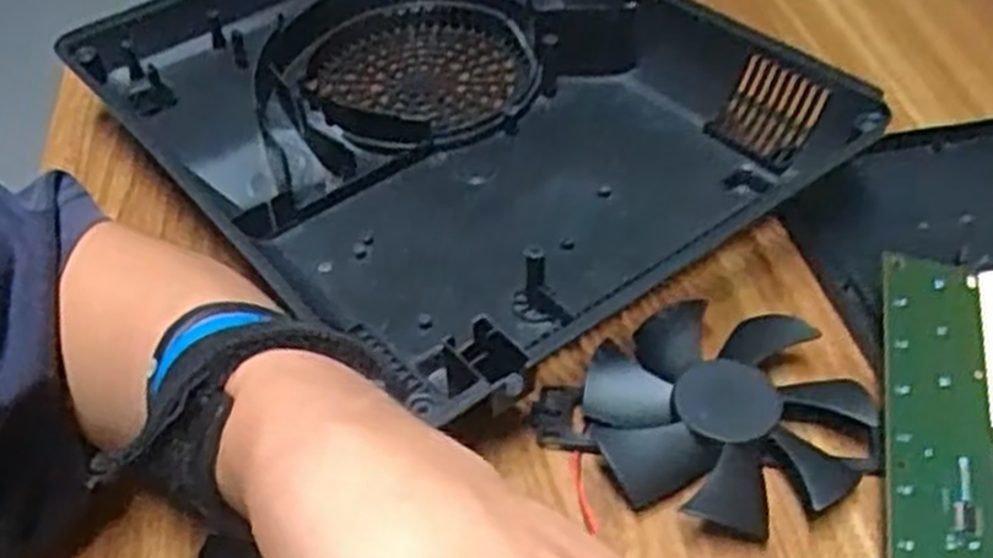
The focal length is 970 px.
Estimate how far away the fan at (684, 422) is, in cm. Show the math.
Endpoints: (530, 422), (879, 422)
True size ≈ 13.5 cm
Apparent size = 879 - 530 = 349 px
Depth = focal length * true size / apparent size = 970 * 13.5 / 349 = 37.5 cm
